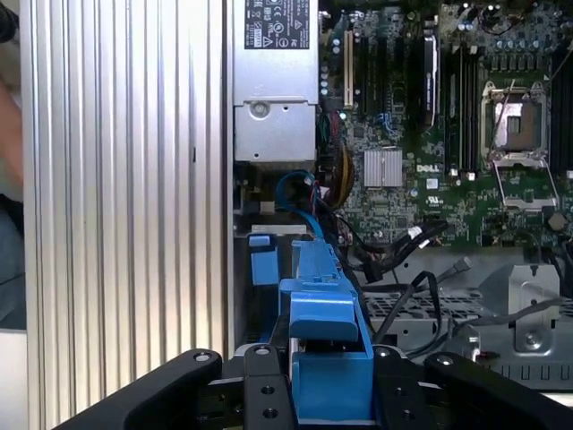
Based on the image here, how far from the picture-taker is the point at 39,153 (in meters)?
0.444

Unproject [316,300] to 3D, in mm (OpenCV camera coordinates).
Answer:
(10, 27, 117)

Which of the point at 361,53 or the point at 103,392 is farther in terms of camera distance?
the point at 103,392

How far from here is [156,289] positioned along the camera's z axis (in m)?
0.446

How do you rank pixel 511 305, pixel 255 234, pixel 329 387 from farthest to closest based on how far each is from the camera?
pixel 511 305 → pixel 255 234 → pixel 329 387

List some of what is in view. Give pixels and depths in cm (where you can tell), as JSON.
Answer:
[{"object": "blue wire", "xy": [280, 190]}, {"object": "blue carrier", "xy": [327, 357], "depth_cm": 10.7}]

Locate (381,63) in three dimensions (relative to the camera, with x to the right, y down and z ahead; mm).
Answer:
(110, -181, 408)

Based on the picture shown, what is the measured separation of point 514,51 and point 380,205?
0.772ft

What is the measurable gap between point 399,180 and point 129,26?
381 millimetres

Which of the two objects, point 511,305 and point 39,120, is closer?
point 511,305

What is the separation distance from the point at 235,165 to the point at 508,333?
302 millimetres

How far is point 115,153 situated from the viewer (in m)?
0.443

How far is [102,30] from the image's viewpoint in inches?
17.13

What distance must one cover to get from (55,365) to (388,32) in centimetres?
58.3

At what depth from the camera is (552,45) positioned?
0.404 metres

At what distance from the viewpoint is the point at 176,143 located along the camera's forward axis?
43.9cm

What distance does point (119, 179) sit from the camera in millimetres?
442

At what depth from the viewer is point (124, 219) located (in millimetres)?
443
